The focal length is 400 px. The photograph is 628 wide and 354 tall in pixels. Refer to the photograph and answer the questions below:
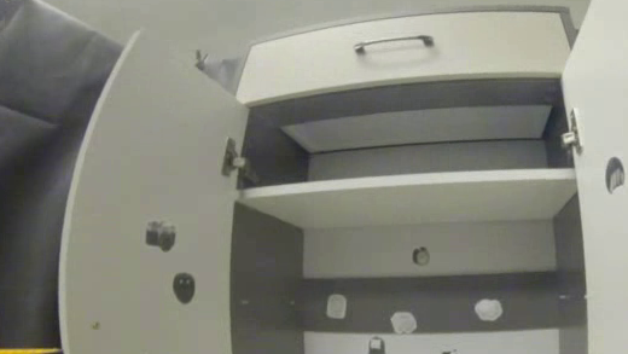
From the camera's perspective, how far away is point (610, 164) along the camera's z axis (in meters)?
0.284

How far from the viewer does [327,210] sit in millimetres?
660

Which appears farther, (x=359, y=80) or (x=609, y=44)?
(x=359, y=80)

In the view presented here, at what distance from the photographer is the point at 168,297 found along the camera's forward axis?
41.1cm

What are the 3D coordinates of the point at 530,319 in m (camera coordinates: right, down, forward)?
(0.379, 0.286, 0.565)

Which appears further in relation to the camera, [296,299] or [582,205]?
[296,299]

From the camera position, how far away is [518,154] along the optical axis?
69.6 centimetres

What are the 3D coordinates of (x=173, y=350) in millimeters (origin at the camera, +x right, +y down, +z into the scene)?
(-178, 206, 390)

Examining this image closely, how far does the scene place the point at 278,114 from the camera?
660mm

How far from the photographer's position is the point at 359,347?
67.7 centimetres

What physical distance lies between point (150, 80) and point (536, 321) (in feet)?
2.412

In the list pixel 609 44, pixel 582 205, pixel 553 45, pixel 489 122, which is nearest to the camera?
pixel 609 44

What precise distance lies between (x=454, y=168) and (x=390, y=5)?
1.471 metres

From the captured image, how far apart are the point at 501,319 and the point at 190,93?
2.147 feet

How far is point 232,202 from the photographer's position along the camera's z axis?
570 mm

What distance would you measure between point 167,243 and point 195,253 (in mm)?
53

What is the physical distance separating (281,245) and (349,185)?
244mm

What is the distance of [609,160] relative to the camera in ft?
0.934

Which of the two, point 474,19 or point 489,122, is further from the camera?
point 489,122

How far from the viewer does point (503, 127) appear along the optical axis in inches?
25.56

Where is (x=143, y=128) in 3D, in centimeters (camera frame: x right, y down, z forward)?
(-19.6, -6.8, 40.9)

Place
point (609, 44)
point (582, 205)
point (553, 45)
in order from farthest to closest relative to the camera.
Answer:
1. point (553, 45)
2. point (582, 205)
3. point (609, 44)

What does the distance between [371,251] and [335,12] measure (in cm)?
161.6
